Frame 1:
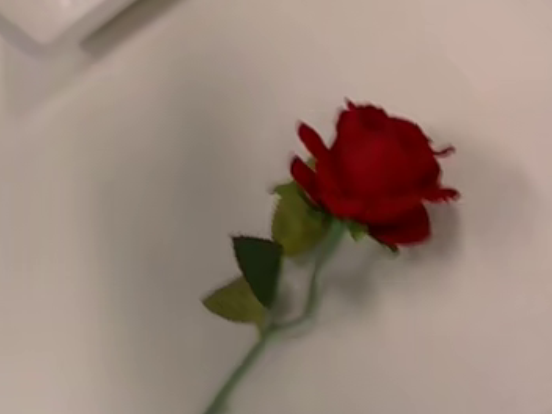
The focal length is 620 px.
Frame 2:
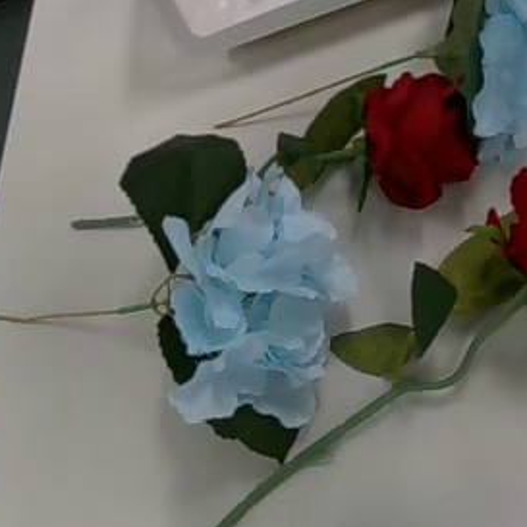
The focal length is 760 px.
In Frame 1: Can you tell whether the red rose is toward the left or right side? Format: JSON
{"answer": "right"}

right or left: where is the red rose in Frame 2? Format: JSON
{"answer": "right"}

